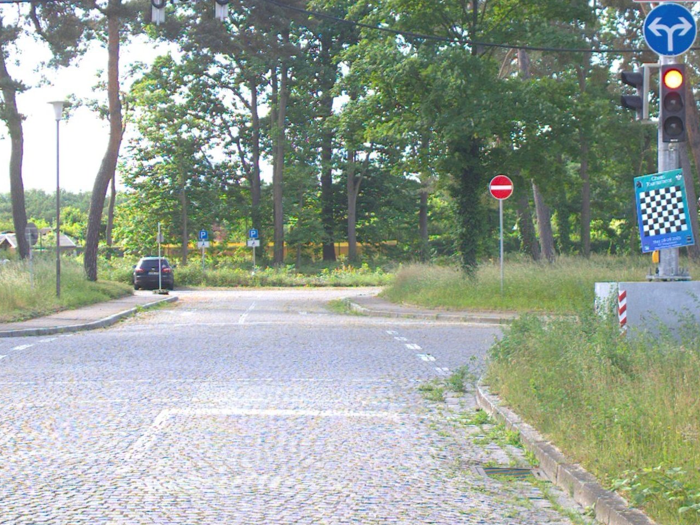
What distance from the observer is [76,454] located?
14.0 meters

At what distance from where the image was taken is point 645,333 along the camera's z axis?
66.8ft

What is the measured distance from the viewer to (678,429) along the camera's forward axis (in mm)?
12920

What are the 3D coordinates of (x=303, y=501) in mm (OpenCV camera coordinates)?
(-286, 1448, 11511)

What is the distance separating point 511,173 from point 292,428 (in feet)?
116

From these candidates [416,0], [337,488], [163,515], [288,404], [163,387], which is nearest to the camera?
[163,515]

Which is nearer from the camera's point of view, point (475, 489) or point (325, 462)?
point (475, 489)

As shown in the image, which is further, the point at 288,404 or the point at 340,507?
the point at 288,404

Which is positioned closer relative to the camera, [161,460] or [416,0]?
[161,460]

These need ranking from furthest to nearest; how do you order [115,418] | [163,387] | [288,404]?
[163,387]
[288,404]
[115,418]

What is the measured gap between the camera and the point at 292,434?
15.7 meters

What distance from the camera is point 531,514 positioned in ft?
37.8

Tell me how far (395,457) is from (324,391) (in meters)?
6.35

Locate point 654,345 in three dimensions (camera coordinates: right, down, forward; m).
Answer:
(2.83, 0.77, 17.64)

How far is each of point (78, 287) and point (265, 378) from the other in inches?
1141

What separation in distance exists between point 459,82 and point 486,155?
151 inches

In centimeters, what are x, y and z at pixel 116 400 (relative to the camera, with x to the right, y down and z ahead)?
(-238, 140, 1917)

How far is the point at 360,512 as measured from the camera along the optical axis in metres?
11.1

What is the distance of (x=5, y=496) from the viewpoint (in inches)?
454

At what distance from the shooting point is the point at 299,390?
20.4 m

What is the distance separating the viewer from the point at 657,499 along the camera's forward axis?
11.0 meters

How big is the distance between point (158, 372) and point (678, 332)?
799 centimetres

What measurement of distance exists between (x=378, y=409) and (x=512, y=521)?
7.37 m
